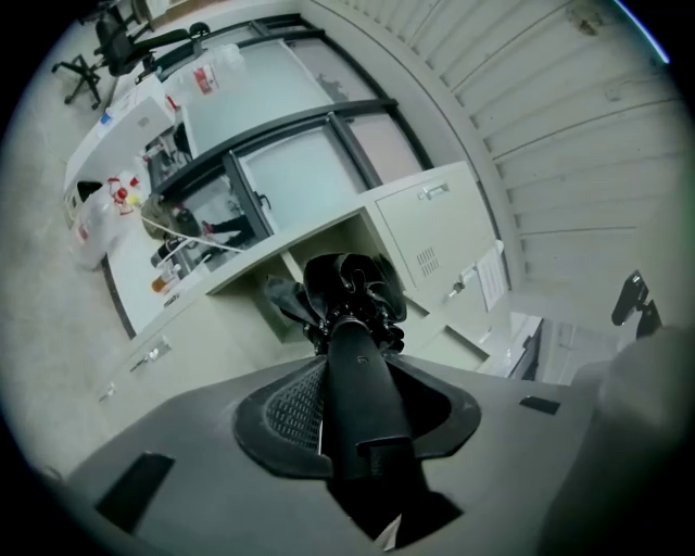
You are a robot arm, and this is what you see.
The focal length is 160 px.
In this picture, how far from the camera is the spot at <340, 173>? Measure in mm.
Depth: 1109 mm.
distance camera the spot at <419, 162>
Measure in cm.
About 129.6 cm from the camera.
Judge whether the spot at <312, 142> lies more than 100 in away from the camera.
no
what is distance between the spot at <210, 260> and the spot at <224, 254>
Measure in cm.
About 10.5 cm.
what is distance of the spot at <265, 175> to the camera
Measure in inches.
About 38.6 in.
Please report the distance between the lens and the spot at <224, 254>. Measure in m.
Roughly 0.875 m.
